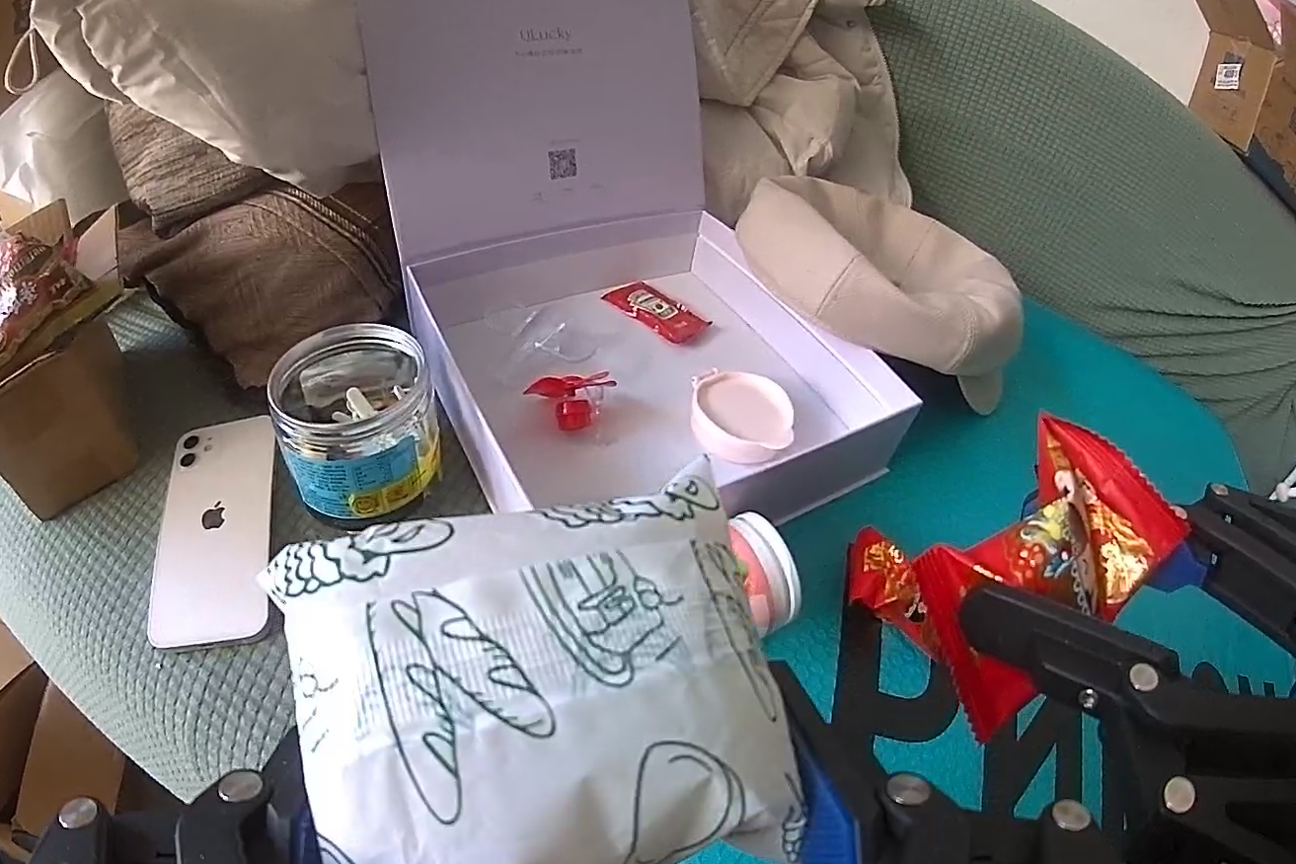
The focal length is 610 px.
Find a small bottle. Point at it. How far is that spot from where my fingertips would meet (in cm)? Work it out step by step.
Where the fingertips would meet: at (576, 656), depth ≈ 13.1 cm
Small bottle: at (760, 561), depth ≈ 23.0 cm
Ahead = object depth - fingertip depth = 23.0 - 13.1 = 9.9 cm
Right of the fingertips ≈ 7.2 cm
Down from the fingertips ≈ -1.0 cm
Total distance = √(ahead² + right² + down²) = √(9.9² + 7.2² + (-1.0)²) = 12.3 cm
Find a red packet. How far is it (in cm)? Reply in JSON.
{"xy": [888, 576], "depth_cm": 25.8}
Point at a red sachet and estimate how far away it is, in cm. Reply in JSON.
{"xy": [656, 309], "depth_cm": 39.2}
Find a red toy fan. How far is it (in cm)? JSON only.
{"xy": [572, 398], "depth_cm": 33.7}
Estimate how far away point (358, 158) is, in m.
0.292
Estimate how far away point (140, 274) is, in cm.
32.1
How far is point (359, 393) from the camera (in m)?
0.285
